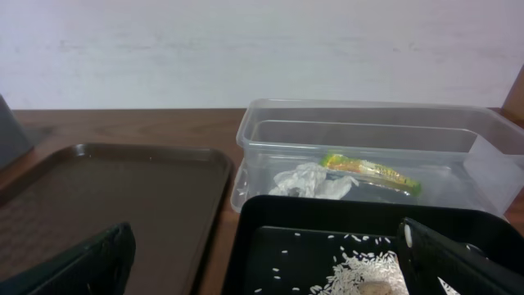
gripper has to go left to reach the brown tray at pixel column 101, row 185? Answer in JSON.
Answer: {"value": true}
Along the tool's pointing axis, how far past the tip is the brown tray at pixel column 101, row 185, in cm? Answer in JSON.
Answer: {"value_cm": 24.7}
